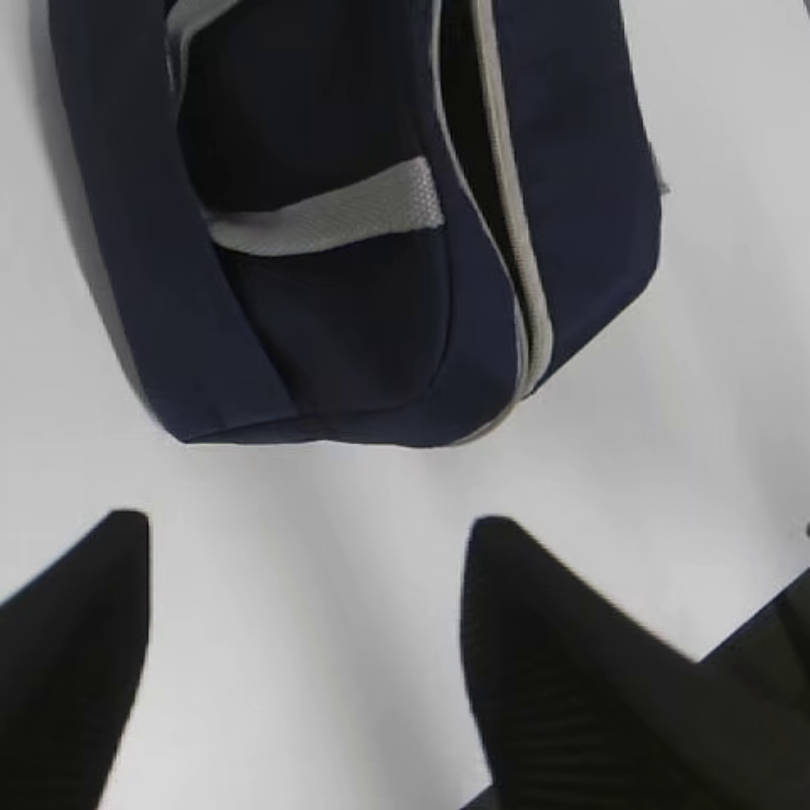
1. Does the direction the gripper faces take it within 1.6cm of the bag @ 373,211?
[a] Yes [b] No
b
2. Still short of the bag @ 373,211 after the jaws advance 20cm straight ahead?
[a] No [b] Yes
a
